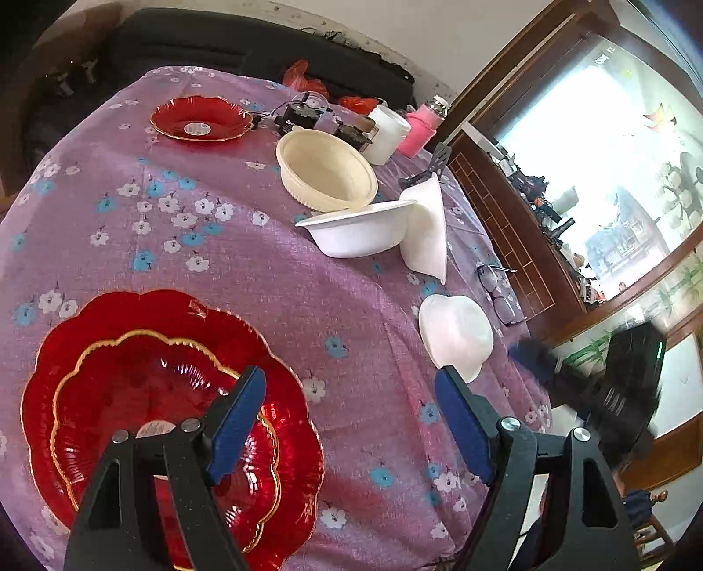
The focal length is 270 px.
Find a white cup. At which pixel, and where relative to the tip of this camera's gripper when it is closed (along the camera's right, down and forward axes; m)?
(386, 134), offset (0.069, -0.338, 0.307)

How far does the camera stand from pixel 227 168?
290mm

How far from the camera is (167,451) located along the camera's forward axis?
0.190ft

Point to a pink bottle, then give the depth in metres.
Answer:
(419, 129), 0.548 metres

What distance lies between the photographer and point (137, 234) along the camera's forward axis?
194 millimetres

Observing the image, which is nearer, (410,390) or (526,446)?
(526,446)

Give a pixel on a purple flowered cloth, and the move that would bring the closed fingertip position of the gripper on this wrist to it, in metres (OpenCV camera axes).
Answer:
[246,263], offset (-0.101, -0.067, 0.117)

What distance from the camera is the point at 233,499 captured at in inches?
5.25

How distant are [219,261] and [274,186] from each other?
0.142m

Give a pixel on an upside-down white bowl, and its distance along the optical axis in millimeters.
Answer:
(454, 334), 303 millimeters

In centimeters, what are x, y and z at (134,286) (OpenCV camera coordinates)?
(-18.3, -0.8, 17.5)

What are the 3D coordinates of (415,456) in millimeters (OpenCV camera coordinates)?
(65, 160, 230)

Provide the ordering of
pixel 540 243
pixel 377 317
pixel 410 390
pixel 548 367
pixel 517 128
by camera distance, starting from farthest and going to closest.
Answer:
pixel 517 128 → pixel 540 243 → pixel 377 317 → pixel 410 390 → pixel 548 367

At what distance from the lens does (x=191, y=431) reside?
68 millimetres

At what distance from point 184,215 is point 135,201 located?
0.214 feet

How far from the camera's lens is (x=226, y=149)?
307 millimetres

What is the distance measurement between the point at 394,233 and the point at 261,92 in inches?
19.11

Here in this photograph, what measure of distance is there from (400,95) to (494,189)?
81.1 centimetres

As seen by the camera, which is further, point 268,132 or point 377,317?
point 268,132

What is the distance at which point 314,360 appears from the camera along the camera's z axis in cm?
23.5

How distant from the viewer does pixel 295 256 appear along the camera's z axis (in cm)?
28.1

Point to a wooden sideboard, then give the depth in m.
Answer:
(519, 233), 0.993 m

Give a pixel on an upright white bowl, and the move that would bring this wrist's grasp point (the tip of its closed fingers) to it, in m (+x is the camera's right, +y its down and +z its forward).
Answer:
[358, 230], offset (0.008, -0.095, 0.113)
